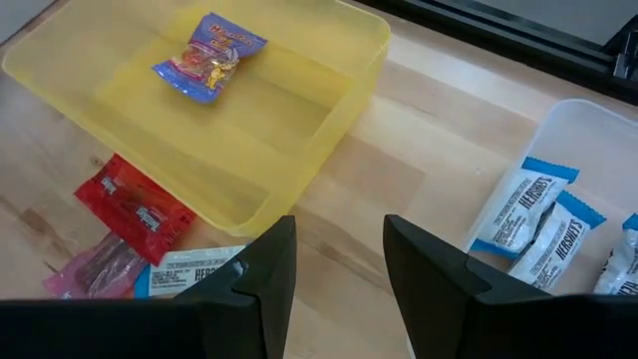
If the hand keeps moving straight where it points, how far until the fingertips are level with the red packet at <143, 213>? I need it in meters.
The red packet at <143, 213> is 0.124 meters ahead.
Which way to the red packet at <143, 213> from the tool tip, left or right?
Left, that's it.
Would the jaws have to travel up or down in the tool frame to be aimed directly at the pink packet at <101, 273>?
Go down.
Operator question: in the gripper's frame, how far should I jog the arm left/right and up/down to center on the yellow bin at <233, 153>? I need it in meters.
Move the gripper 0.083 meters left and 0.021 meters down.
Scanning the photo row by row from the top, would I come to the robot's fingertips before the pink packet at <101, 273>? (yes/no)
Yes.
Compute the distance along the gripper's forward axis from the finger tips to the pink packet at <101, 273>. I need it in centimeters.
10.0 centimeters in the pointing direction.
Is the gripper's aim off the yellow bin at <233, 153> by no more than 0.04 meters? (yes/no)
No
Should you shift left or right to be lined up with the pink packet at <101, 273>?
It's left for the pink packet at <101, 273>.
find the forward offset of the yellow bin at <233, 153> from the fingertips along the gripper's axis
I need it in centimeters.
About 17.0 centimeters, forward only.
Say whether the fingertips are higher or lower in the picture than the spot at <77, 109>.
The fingertips are lower in the picture.
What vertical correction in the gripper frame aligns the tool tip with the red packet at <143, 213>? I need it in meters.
In the tool frame, the vertical correction needed to align with the red packet at <143, 213> is 0.056 meters down.
